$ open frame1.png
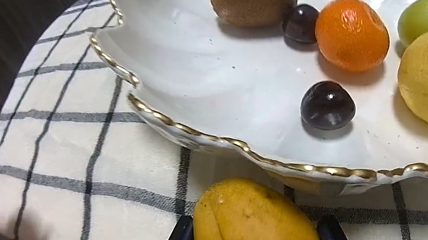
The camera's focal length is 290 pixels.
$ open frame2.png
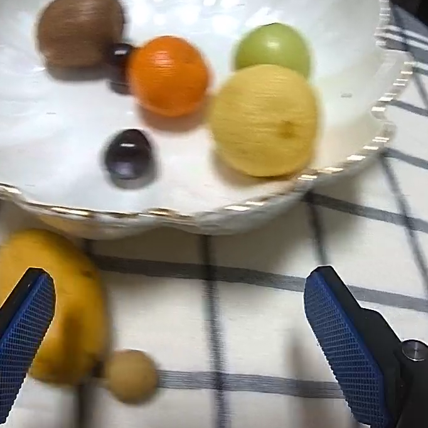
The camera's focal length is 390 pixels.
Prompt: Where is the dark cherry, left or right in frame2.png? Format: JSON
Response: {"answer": "left"}

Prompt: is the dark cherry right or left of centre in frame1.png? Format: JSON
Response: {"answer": "right"}

